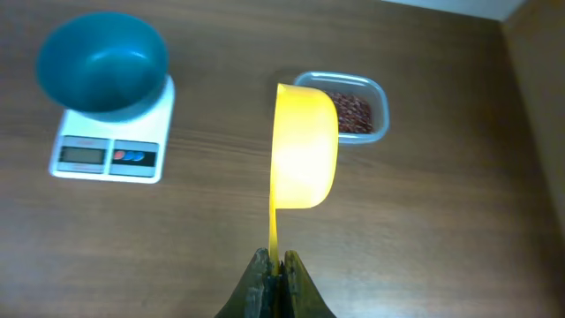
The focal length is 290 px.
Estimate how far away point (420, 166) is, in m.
0.534
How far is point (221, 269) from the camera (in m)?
0.421
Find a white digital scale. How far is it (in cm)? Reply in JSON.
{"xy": [107, 151], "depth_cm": 43.5}
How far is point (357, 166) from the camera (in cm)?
51.3
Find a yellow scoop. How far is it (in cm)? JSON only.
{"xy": [305, 131], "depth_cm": 11.6}
